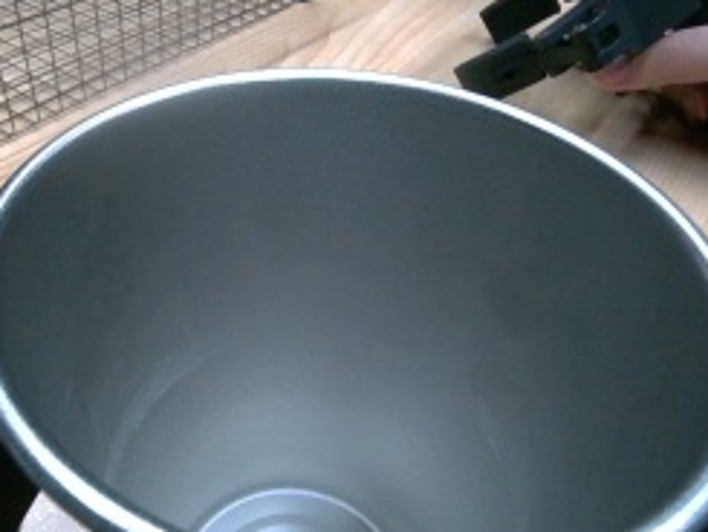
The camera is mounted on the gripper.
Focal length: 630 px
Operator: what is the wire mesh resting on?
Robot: a light wooden surface
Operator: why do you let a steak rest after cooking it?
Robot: so it keeps more of its juices
Operator: depth from camera for the steel cup at (x=362, y=342)
Use a full sentence.
Robot: The distance between the lens and the steel cup at (x=362, y=342) is 12.3 cm.
Operator: Tell me the distance between the camera and the surface at (x=336, y=47). Use a full sentence.
Robot: The estimated depth of the surface at (x=336, y=47) from the camera is 36.5 cm.
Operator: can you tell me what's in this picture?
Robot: a close view into a big round grey metal container with a shiny rim, with a wooden surface, some wire mesh and a hand by a black device behind it.
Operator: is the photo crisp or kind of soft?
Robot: kind of soft and grainy
